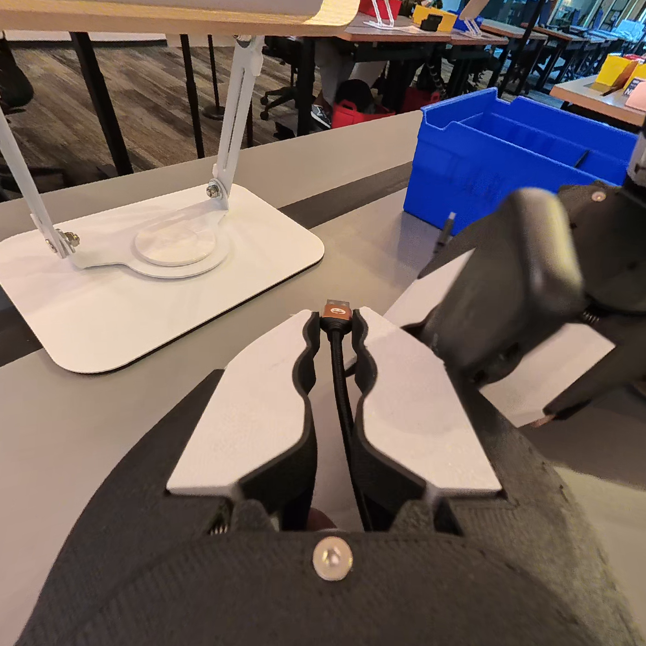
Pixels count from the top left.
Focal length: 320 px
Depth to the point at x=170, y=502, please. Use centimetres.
6.0 cm
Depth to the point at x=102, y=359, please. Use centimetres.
20.1 cm
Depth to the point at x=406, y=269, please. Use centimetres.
31.1 cm
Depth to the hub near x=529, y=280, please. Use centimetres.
6.8 cm
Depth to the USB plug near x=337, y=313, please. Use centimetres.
14.3 cm
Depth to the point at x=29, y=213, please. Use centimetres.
29.4 cm
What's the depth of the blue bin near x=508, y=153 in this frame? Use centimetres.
27.8 cm
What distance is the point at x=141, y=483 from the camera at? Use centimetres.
6.3 cm
